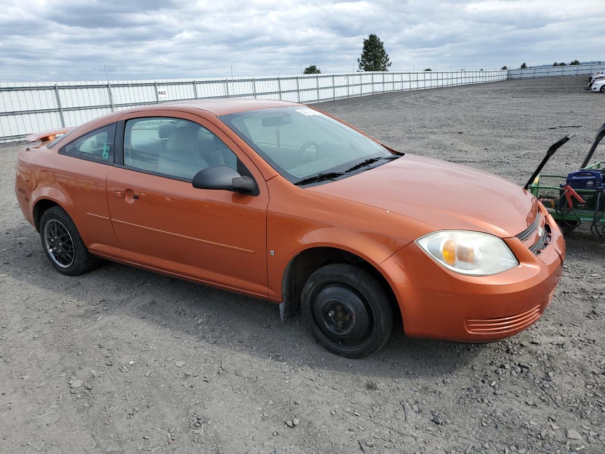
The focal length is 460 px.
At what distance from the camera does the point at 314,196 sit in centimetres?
295

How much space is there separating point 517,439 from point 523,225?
1.25m

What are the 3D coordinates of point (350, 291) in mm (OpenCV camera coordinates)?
(301, 402, 2889)

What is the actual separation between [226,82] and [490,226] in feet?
88.1

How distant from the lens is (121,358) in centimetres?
319

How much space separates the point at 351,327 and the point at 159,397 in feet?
4.05

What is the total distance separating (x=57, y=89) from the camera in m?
19.3

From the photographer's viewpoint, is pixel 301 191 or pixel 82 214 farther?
pixel 82 214

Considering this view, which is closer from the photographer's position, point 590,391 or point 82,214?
point 590,391

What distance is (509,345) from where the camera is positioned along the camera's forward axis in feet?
10.3

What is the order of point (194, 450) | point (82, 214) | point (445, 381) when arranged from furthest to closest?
point (82, 214), point (445, 381), point (194, 450)

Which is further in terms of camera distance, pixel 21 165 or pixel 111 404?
pixel 21 165

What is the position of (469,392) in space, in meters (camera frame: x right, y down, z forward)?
(0.97, 0.96, 2.71)

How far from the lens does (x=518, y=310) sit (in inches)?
103

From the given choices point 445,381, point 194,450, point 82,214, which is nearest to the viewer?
point 194,450

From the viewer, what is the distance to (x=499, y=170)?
8.67 metres

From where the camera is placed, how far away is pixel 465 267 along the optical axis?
8.44 feet

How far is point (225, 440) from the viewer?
2.42m

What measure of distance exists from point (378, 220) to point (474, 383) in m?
1.14

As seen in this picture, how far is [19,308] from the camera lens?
400 cm

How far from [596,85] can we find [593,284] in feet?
105

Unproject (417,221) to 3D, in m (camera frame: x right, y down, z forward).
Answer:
(0.66, -0.03, 2.66)

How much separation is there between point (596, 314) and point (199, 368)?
9.64ft
